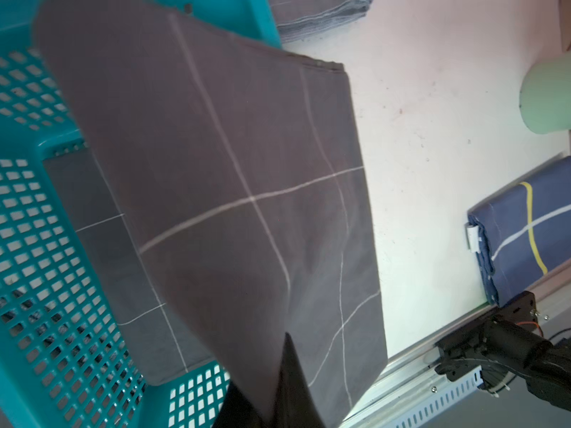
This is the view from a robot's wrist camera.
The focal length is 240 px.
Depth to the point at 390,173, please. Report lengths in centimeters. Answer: 33.9 centimeters
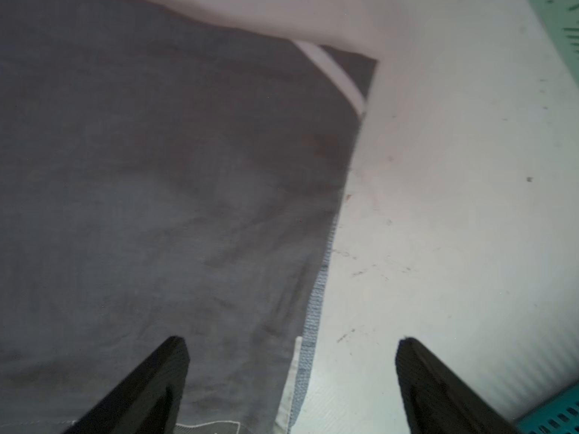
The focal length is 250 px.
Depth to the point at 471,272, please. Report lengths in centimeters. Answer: 21.4 centimeters
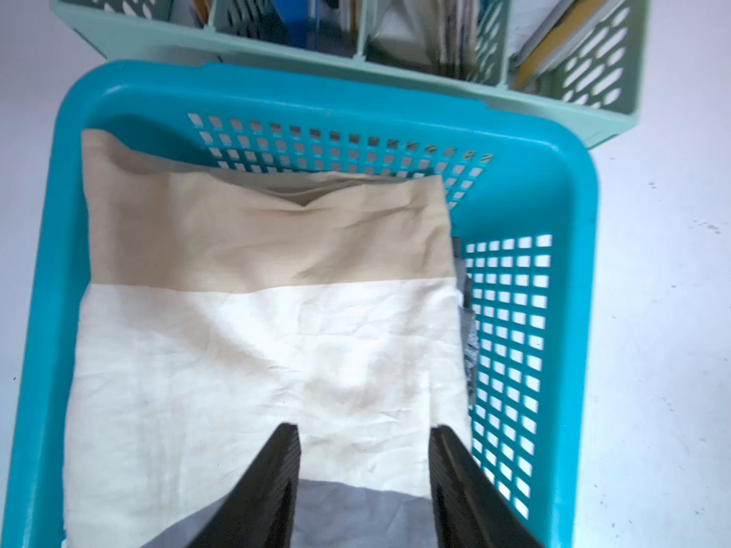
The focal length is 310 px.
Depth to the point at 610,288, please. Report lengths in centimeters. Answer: 26.8 centimeters
